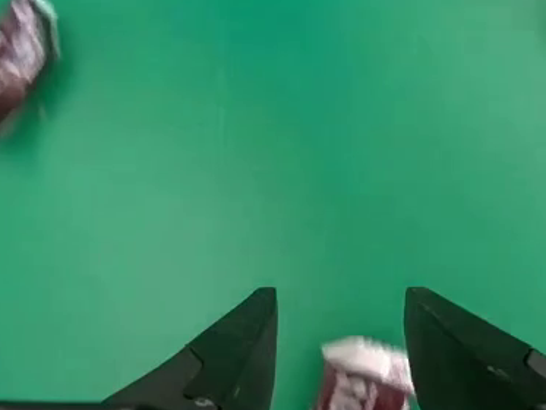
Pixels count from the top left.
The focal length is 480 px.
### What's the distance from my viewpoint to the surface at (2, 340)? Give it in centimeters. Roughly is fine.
17 cm.

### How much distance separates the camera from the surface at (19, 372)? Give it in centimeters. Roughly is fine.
16 cm.

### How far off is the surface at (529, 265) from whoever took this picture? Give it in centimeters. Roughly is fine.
16 cm.

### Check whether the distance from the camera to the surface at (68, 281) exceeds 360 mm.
No.

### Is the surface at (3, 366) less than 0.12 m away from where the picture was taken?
No.

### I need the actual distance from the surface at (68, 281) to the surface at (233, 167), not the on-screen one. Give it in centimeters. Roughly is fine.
7 cm.

